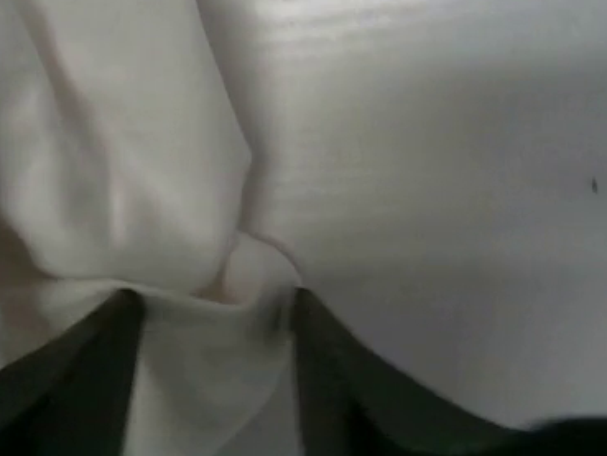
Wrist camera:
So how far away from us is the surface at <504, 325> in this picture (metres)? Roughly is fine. The camera is 0.15 m from the surface at <504, 325>.
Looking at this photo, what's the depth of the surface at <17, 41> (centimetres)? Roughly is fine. Close to 12 cm.
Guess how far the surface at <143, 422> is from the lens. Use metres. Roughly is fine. Maybe 0.15 m.
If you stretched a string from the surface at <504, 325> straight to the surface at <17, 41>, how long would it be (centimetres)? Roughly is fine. 12 cm
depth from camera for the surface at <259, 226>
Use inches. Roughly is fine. Roughly 6 in.
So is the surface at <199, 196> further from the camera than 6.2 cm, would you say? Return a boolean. True
